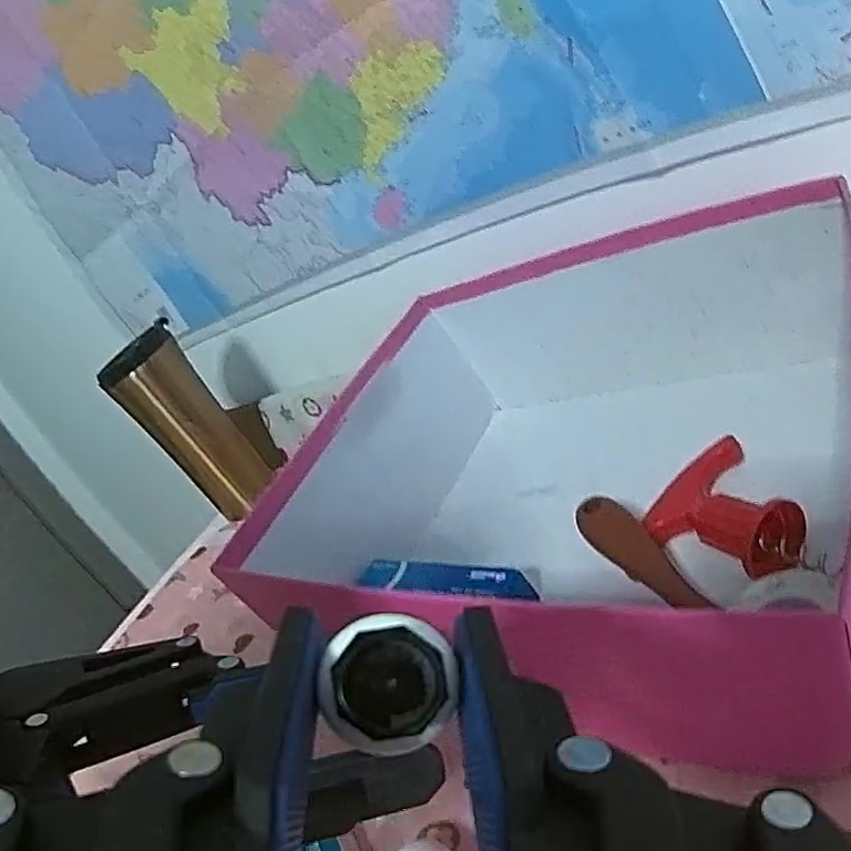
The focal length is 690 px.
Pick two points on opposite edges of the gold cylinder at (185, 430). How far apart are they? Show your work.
True span ≈ 6.5 cm
Endpoints: (165, 450), (218, 400)
Span in the image = √((218 - 165)² + (450 - 400)²) = 73 px
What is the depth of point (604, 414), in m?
0.404
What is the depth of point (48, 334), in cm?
93.6
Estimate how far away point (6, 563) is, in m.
1.254
